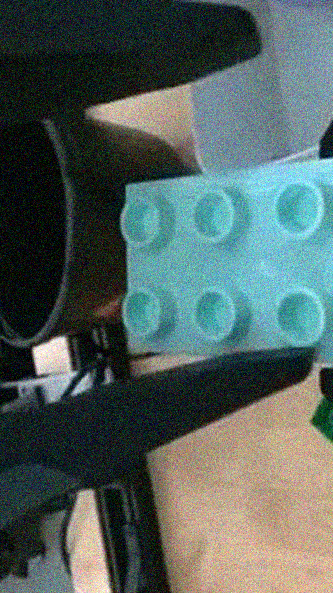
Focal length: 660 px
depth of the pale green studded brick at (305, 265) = 101 mm.
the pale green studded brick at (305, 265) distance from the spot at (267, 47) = 385 mm.
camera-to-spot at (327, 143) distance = 100 mm.
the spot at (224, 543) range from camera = 536 mm.
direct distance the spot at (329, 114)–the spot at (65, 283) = 202 mm.
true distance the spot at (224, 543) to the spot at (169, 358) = 163 mm.
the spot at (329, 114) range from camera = 420 mm.
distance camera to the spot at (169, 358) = 575 mm.
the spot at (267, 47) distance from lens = 447 mm.
